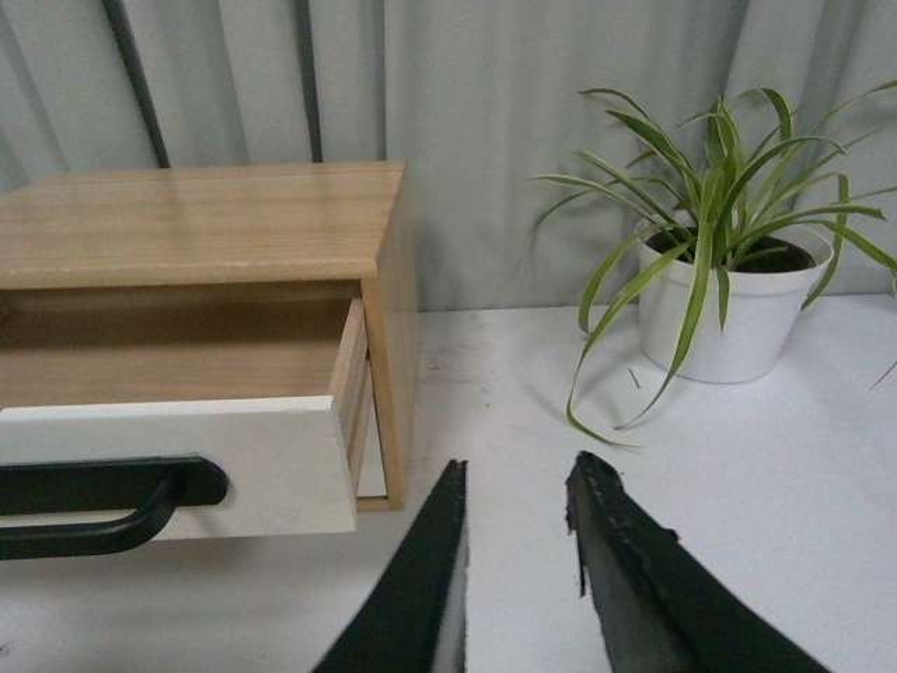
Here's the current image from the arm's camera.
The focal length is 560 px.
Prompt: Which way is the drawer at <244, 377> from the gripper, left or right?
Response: left

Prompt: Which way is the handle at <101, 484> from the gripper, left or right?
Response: left

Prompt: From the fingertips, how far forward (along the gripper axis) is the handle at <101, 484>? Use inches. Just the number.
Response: 3.9

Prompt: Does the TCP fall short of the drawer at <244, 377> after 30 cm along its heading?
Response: no

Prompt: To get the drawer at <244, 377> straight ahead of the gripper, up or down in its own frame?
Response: down

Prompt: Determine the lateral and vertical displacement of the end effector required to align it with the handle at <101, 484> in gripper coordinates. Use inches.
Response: left 6.2, then down 4.0

